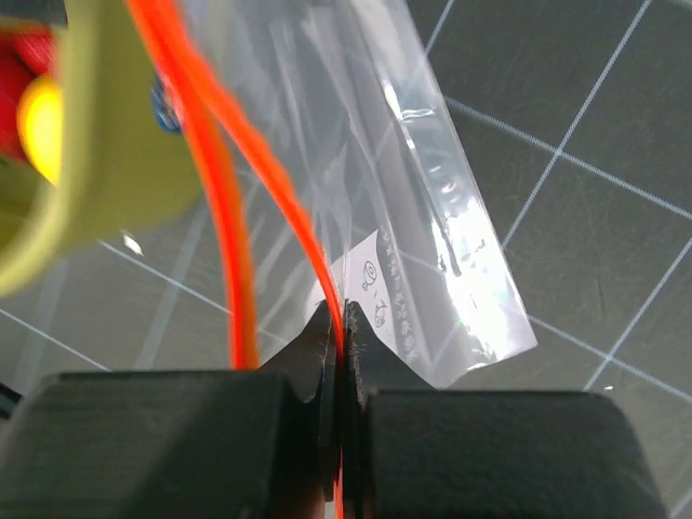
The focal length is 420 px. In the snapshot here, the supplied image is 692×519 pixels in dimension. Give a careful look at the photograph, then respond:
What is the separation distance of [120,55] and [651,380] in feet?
1.23

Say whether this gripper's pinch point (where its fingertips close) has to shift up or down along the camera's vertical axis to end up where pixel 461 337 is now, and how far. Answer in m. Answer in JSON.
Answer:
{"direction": "down", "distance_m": 0.040}

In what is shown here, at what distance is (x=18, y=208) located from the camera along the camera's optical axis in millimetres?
314

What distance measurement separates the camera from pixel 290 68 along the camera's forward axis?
0.29 metres

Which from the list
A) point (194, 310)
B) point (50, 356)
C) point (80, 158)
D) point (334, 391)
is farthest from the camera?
point (50, 356)

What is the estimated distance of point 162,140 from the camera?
22.6 cm

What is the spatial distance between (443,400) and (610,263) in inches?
12.04

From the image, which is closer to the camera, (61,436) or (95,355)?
(61,436)

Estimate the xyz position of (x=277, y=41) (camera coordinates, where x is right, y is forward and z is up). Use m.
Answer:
(-0.049, 0.290, 0.150)

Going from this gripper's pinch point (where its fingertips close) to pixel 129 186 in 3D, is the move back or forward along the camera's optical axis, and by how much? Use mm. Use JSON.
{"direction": "forward", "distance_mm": 61}

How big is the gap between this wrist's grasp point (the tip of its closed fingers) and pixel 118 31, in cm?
14.3

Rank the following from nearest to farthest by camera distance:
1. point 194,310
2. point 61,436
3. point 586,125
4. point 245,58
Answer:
point 61,436
point 586,125
point 245,58
point 194,310

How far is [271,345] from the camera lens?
33.9 centimetres

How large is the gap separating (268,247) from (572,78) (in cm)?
23.8

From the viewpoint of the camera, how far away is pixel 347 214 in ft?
1.02

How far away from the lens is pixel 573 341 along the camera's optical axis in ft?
0.99

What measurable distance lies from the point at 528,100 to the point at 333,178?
14.0cm

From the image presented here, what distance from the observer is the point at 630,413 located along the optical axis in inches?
11.95

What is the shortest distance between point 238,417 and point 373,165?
10.99 inches

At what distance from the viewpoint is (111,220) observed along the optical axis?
21.2 cm

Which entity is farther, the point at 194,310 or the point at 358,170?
the point at 194,310

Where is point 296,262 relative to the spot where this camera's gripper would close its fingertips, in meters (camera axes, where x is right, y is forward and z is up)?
(-0.036, 0.177, 0.016)

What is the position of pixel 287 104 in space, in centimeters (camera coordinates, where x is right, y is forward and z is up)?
(-4.3, 30.0, 11.0)

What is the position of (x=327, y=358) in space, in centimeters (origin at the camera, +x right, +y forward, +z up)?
(-0.4, 9.2, -2.2)

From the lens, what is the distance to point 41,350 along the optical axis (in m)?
0.38
